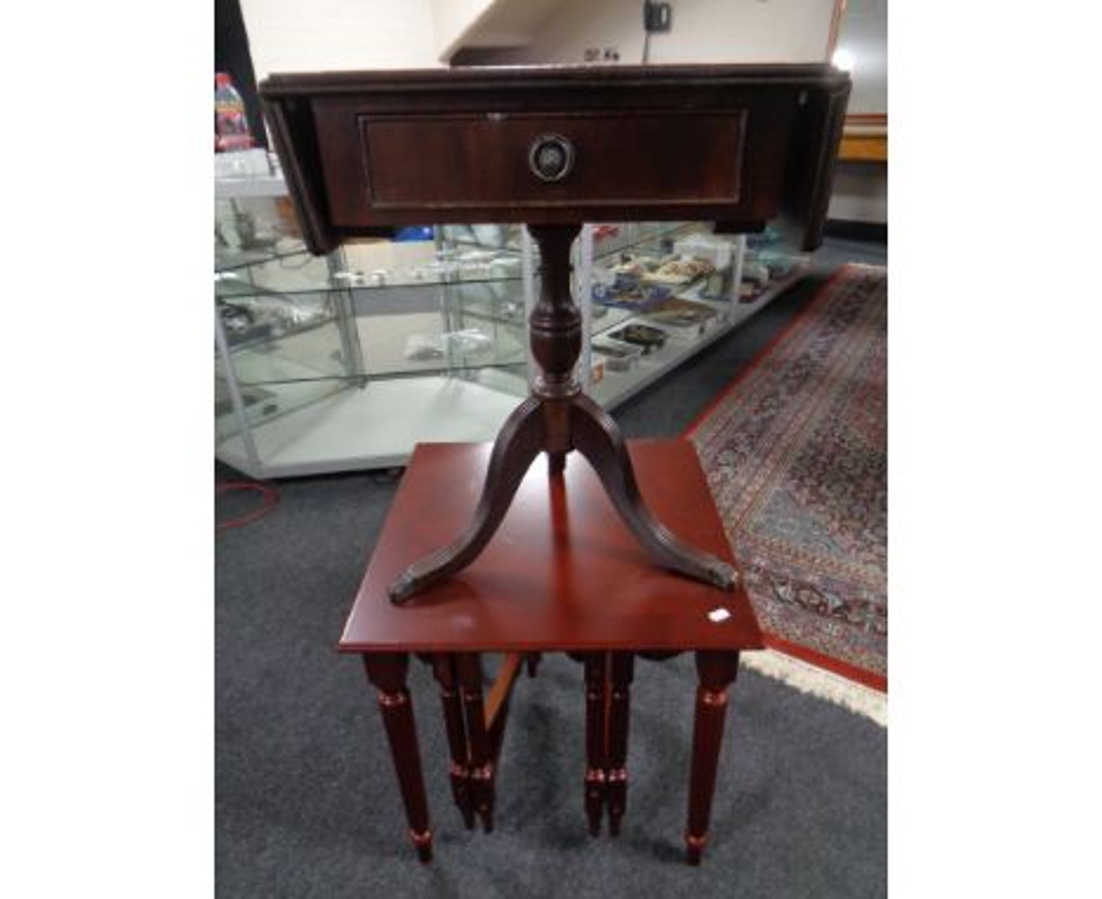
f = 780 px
**Question:** Before I pick it up, is the mahogany pedestal table at pixel x=554, y=191 wider than 1000 mm? (yes/no)
**Answer:** No

**Question:** In three-dimensional space, how far apart are the table drawer at pixel x=552, y=158 and the oriental patterned rug at pixel x=815, y=478? No need to be exact.
**Answer:** The 3D distance between the table drawer at pixel x=552, y=158 and the oriental patterned rug at pixel x=815, y=478 comes to 1473 mm.

**Question:** distance camera the table drawer at pixel x=552, y=158
No need to be exact.
**Answer:** Relative to the camera, the table drawer at pixel x=552, y=158 sits at a depth of 678 mm.

**Question:** For this image, determine the depth of the oriental patterned rug at pixel x=815, y=478. No need to be exact.
**Answer:** The distance between the lens and the oriental patterned rug at pixel x=815, y=478 is 1952 mm.

